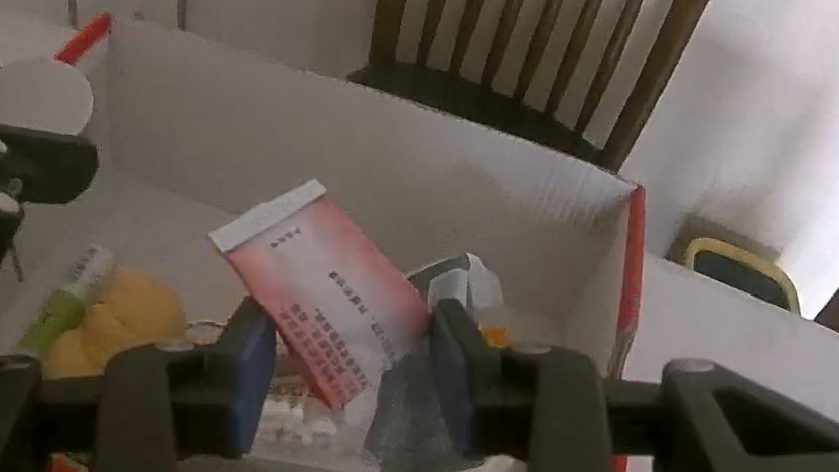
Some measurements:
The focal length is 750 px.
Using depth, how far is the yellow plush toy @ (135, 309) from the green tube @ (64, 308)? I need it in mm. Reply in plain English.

The vector from the yellow plush toy @ (135, 309) to the green tube @ (64, 308) has a length of 51 millimeters.

